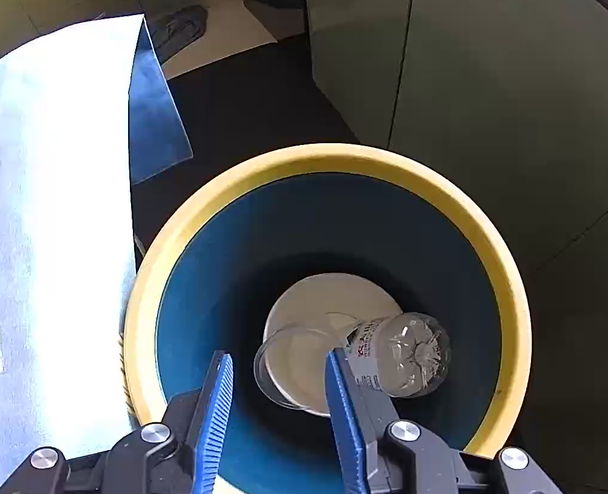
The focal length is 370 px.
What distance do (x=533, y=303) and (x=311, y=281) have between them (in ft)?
1.276

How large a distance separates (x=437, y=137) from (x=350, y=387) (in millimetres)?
591

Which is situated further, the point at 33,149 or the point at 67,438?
the point at 33,149

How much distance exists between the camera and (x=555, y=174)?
36.3 centimetres

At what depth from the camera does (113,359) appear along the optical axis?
177mm

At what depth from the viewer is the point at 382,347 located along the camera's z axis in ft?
0.818

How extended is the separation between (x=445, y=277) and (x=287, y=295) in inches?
5.76

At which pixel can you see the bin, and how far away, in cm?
(512, 310), 18.6 cm

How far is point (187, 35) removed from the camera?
134.6 centimetres

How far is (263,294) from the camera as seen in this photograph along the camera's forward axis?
32.0cm

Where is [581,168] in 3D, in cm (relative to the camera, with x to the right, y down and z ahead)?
(30.7, -9.1, 31.8)

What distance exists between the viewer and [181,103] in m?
1.145

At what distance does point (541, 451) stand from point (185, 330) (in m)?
0.740

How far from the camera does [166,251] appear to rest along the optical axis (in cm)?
20.9

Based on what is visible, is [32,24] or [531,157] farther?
[32,24]

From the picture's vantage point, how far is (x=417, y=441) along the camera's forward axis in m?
0.070

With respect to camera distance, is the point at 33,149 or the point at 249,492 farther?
the point at 33,149

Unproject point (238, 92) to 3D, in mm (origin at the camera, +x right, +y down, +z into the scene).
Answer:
(-206, -511, 1133)
